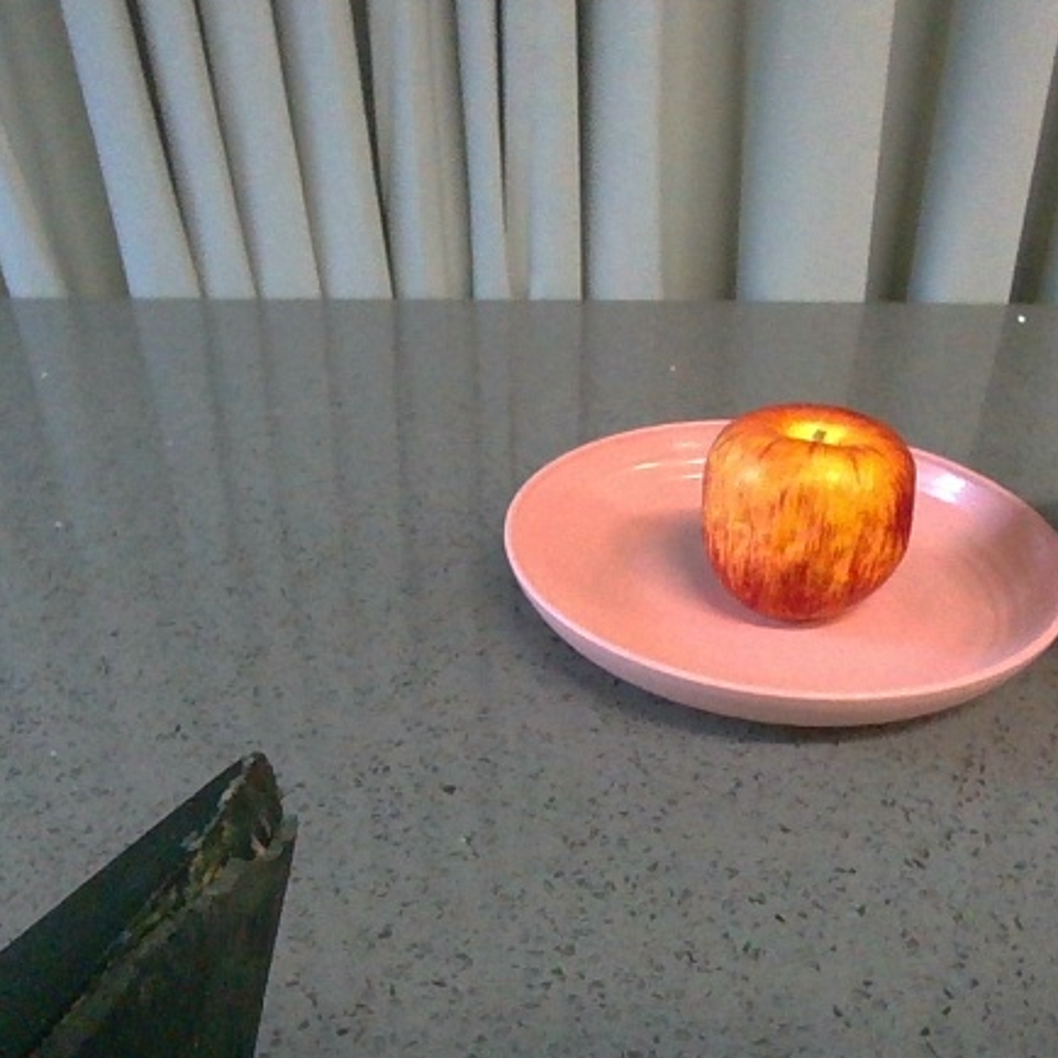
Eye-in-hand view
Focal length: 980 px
After mirroring the image top-to-bottom, is the apple on the left or right side?
A) right
B) left
A
Suppose a sheet of paper hides the photo's right half. Would most of the apple be hidden?
A) no
B) yes
B
